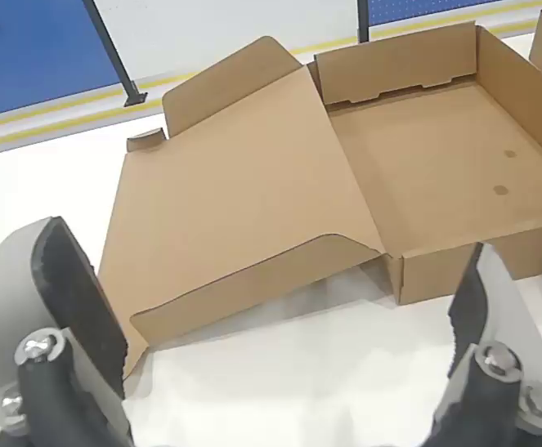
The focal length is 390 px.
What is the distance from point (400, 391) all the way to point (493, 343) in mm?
215

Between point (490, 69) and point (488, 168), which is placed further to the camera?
point (490, 69)

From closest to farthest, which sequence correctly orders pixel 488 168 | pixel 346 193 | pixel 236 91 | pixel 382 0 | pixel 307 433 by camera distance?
pixel 307 433 → pixel 346 193 → pixel 488 168 → pixel 236 91 → pixel 382 0

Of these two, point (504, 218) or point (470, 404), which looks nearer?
point (470, 404)

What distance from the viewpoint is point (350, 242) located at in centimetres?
28.1

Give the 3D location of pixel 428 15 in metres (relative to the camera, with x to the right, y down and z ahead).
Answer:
(0.955, -1.257, 2.323)

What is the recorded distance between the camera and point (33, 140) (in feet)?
8.06

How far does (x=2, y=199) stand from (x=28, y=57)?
2300 millimetres

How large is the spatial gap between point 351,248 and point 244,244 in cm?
10.1

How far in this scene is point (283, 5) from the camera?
2221mm

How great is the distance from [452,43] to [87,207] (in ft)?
1.63

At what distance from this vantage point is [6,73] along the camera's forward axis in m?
2.37

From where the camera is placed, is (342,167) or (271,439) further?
(342,167)

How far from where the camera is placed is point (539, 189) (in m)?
0.37

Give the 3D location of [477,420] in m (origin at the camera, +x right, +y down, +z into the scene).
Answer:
(0.039, 0.037, 0.072)

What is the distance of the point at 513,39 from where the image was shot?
0.56 meters

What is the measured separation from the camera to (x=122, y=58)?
7.771 ft

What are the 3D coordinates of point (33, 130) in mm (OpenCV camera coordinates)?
(-1571, -615, 2538)

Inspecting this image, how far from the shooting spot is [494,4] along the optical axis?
2.29m

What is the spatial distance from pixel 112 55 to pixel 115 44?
0.07 meters

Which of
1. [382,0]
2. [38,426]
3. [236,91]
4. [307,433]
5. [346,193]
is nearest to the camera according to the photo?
[38,426]

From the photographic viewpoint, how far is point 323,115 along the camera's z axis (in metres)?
0.41

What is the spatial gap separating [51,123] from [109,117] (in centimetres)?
43.4
